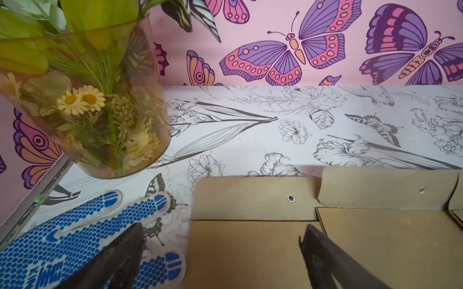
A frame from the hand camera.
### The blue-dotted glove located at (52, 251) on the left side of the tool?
Yes

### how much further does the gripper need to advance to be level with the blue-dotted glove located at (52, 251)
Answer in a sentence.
Looking down the gripper's axis, the fingertips are behind the blue-dotted glove located at (52, 251) by 36 millimetres.

